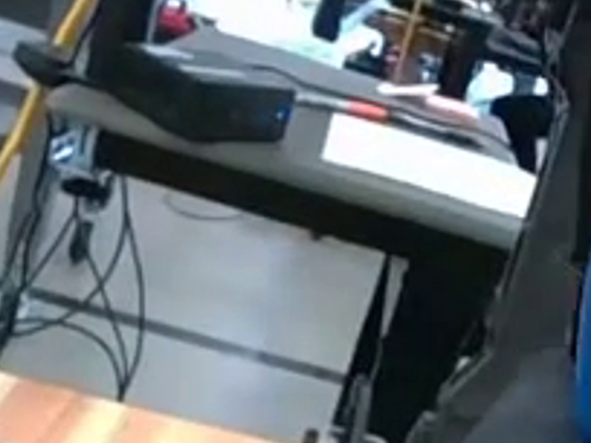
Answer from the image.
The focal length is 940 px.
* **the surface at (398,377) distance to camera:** 85.5 cm
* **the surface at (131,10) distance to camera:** 91.1 cm
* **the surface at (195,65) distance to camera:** 89.7 cm
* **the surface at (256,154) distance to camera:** 88.9 cm
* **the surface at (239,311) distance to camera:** 290.5 cm
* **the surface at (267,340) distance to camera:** 274.8 cm
